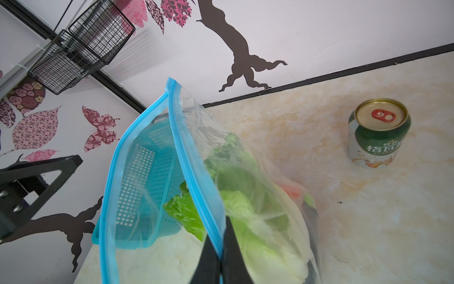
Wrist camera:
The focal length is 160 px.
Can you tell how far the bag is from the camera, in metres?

About 0.066 m.

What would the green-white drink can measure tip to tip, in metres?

About 0.112 m.

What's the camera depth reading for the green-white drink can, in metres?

About 0.219 m.

